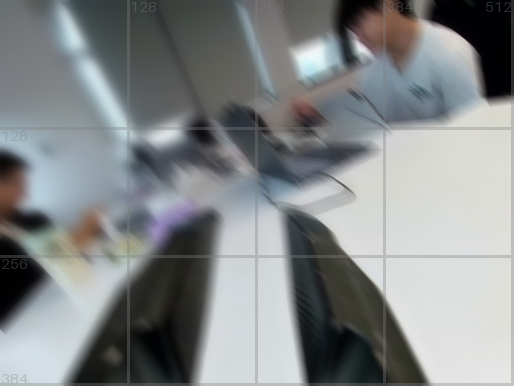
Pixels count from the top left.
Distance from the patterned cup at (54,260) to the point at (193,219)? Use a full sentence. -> Measured point to point, the point at (193,219) and the patterned cup at (54,260) are 62.7 cm apart.
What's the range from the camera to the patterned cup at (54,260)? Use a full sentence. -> The depth of the patterned cup at (54,260) is 53.1 cm.
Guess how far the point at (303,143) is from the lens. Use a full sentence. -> Looking through the camera, the point at (303,143) is about 100.7 cm away.
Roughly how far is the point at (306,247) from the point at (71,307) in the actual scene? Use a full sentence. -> The vector from the point at (306,247) to the point at (71,307) has a length of 64.8 cm.
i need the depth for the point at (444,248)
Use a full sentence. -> In this image, the depth of the point at (444,248) is roughly 27.8 cm.
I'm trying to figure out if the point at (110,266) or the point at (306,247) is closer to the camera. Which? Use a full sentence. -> The nearer to the camera, of the point at (110,266) and the point at (306,247), is the point at (306,247).
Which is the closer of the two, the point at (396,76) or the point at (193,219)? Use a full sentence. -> Of the point at (396,76) and the point at (193,219), the shallower in depth is the point at (193,219).
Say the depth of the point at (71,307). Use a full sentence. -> The depth of the point at (71,307) is 52.1 cm.
